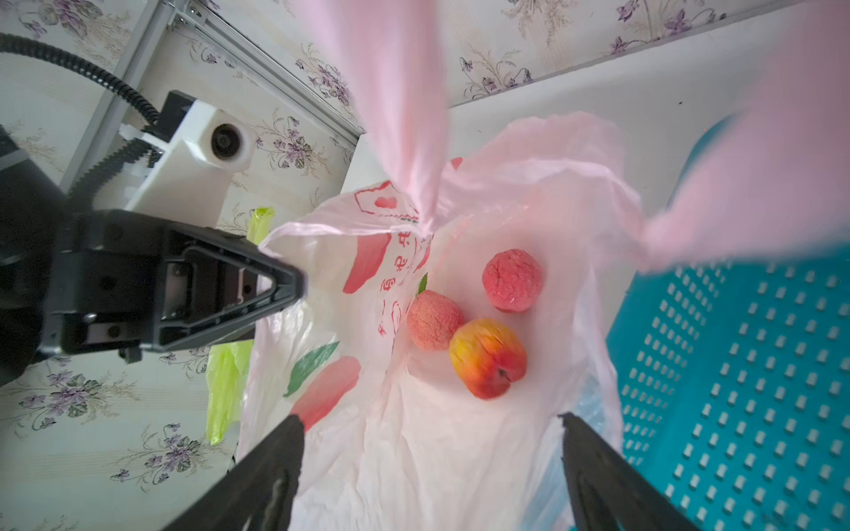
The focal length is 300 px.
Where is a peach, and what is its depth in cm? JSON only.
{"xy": [488, 355], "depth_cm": 26.8}
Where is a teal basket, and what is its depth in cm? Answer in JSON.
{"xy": [730, 340], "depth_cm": 21.8}
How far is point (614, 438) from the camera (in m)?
0.15
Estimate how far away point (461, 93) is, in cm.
53.3
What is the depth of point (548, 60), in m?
0.43
